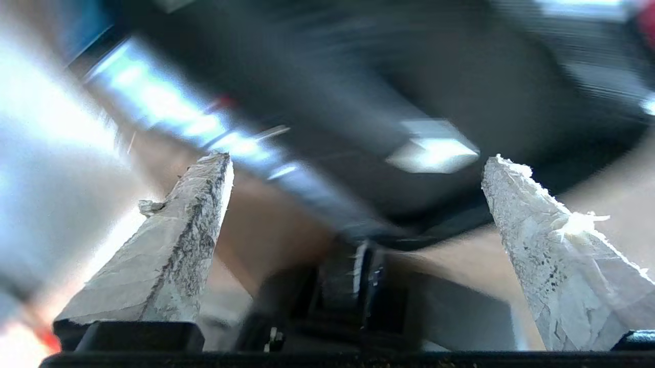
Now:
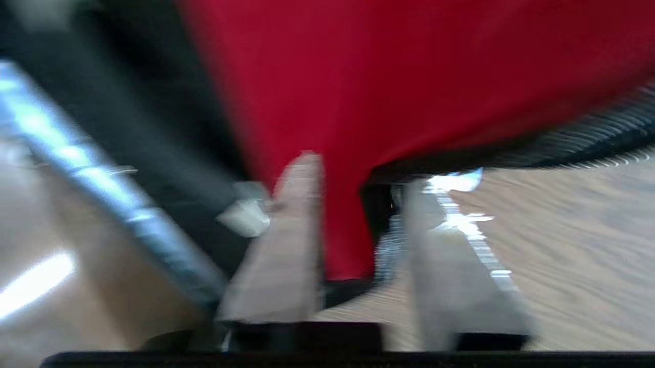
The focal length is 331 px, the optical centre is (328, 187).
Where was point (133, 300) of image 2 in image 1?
[242, 250]
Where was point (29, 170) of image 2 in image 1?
[122, 156]
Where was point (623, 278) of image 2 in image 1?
out of view
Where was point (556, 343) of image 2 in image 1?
out of view
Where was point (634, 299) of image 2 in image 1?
out of view
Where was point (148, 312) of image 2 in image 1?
[257, 257]
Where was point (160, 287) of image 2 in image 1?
[266, 235]
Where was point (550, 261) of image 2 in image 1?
out of view
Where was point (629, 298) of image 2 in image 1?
out of view
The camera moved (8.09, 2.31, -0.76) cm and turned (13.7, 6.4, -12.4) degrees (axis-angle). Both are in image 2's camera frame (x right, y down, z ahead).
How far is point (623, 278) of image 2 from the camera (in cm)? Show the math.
In image 1: out of view, so can't triangulate
Depth ≈ 31.2 cm
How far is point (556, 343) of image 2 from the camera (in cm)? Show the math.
In image 1: out of view, so can't triangulate
Depth ≈ 37.3 cm
